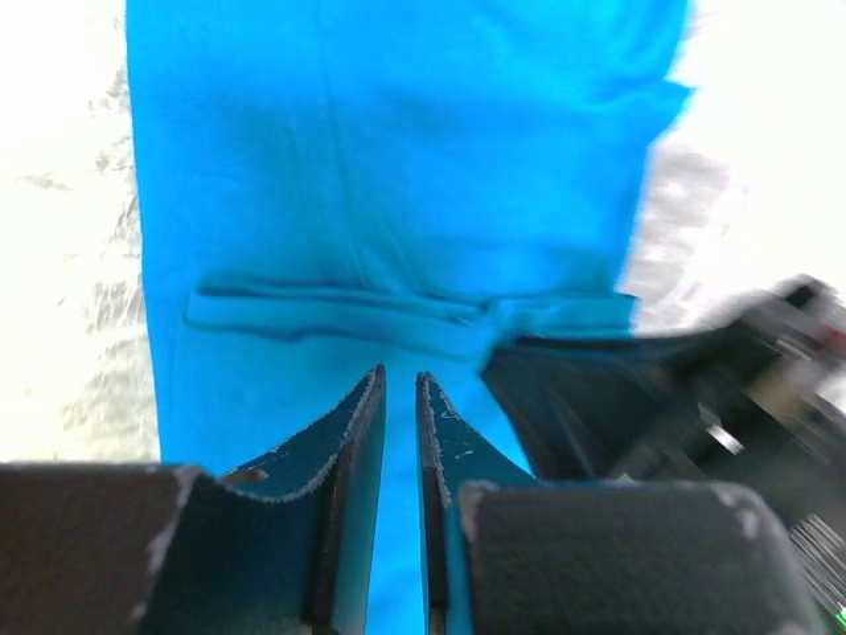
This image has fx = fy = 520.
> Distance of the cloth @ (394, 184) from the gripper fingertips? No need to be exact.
8 centimeters.
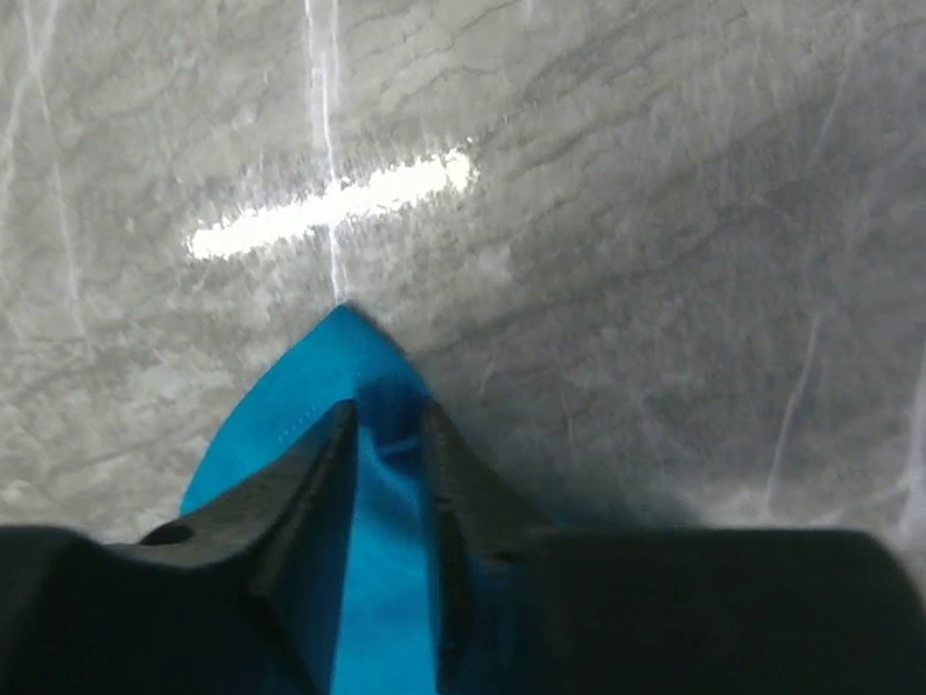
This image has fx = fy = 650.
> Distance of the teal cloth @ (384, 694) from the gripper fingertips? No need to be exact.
9 centimeters.
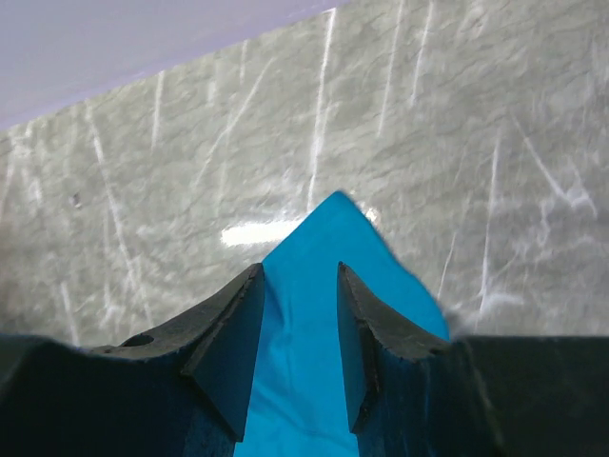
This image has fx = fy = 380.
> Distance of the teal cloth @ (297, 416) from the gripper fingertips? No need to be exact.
17 centimeters.
